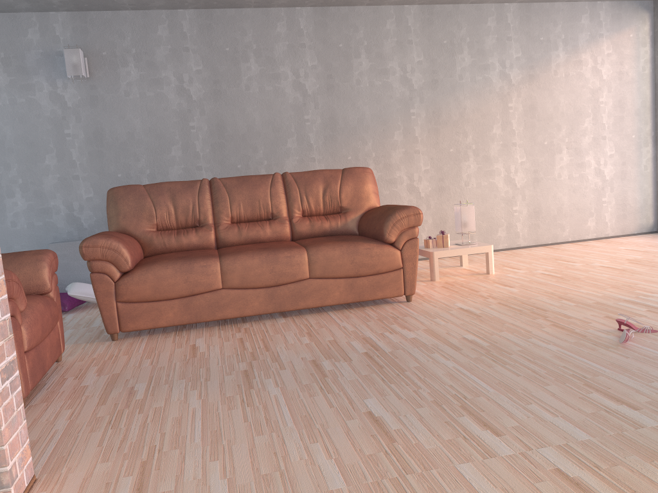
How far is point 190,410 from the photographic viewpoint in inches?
89.9

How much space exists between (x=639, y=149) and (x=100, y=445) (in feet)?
20.0

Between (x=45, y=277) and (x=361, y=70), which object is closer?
(x=45, y=277)

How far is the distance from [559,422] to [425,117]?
413 centimetres

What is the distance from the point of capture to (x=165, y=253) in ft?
13.4

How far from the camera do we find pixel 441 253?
179 inches

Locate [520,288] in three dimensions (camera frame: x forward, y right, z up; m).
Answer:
(4.03, 1.36, -0.30)

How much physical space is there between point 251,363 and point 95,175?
2975 millimetres

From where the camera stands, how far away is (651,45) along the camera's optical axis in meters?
6.05

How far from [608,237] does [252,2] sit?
438cm

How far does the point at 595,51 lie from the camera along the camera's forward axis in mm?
5920

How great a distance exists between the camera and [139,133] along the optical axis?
504 cm

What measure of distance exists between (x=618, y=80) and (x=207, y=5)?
4.25 meters

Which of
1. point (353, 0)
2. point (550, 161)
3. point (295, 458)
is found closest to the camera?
point (295, 458)

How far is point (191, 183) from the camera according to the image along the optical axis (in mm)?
4297

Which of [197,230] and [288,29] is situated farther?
[288,29]

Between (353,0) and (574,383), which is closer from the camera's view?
(574,383)

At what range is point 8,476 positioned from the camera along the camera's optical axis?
63.3 inches

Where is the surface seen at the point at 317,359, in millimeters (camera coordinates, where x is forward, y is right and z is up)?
(2810, -59, -556)

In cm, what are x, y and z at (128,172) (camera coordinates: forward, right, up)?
(505, -178, 65)

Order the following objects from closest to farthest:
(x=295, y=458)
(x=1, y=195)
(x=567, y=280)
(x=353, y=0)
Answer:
(x=295, y=458) → (x=567, y=280) → (x=1, y=195) → (x=353, y=0)

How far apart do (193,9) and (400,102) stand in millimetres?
2073

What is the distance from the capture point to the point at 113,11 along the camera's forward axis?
490cm
